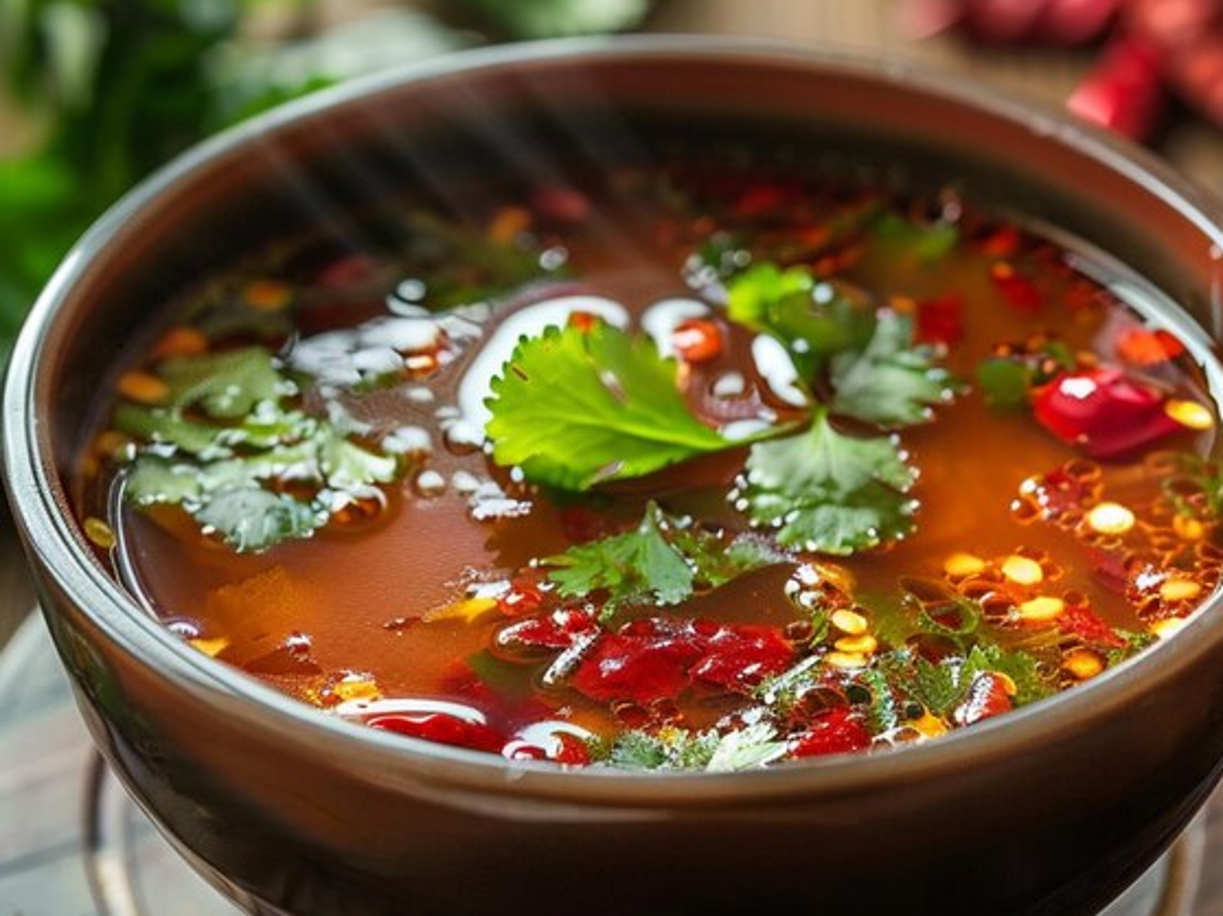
Bigger object, the green herb at column 244, row 452 or the parsley sprig at column 785, row 465? answer pls
the parsley sprig
The red pepper piece at column 1101, row 413, length end to end?
1.7 cm
Actual length of the cilantro leaf at column 592, row 408, please.
2.8 cm
